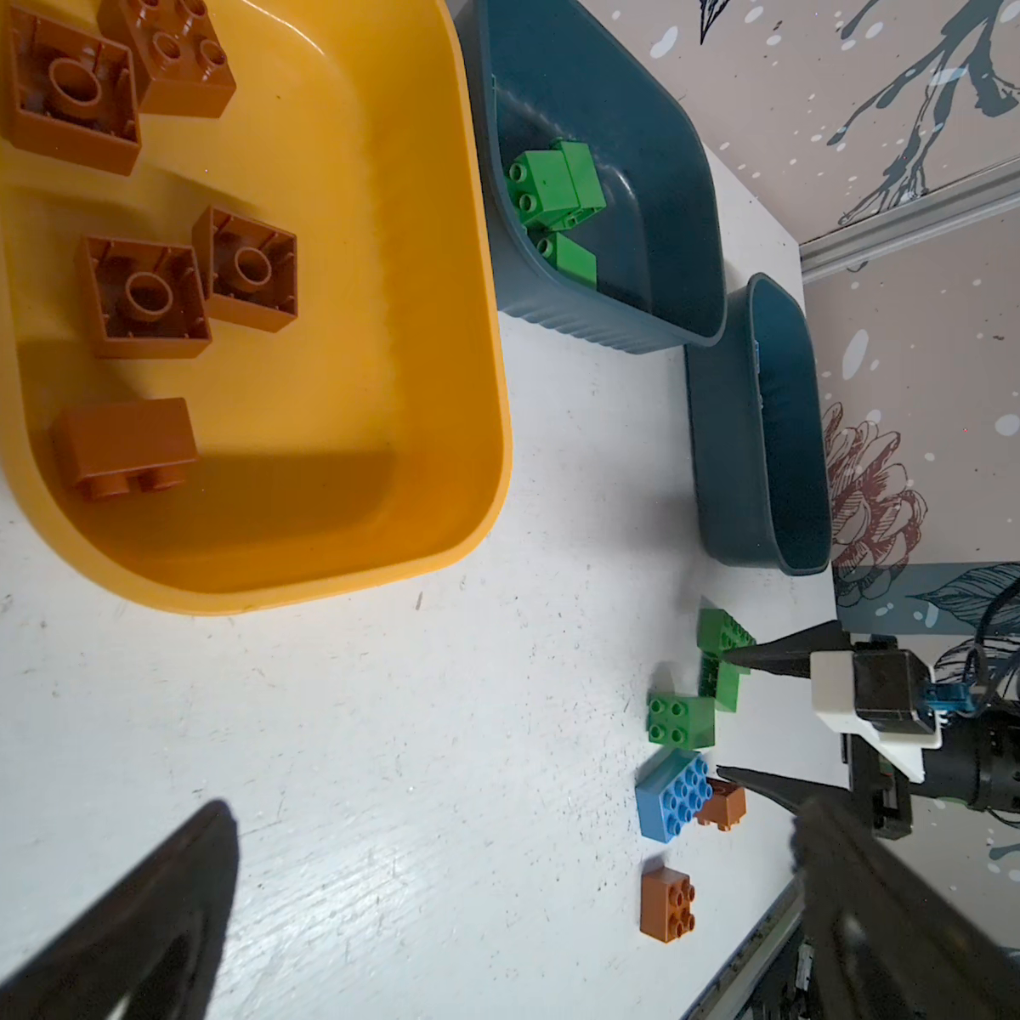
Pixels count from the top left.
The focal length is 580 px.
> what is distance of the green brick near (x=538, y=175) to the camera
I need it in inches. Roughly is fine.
13 inches
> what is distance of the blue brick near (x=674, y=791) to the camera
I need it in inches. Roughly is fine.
15 inches
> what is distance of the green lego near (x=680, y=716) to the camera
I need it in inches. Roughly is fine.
15 inches
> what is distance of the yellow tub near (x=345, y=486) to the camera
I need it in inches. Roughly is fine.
10 inches
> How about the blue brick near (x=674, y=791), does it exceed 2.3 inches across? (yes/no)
No
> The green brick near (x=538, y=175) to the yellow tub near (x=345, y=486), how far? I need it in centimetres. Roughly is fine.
20 centimetres
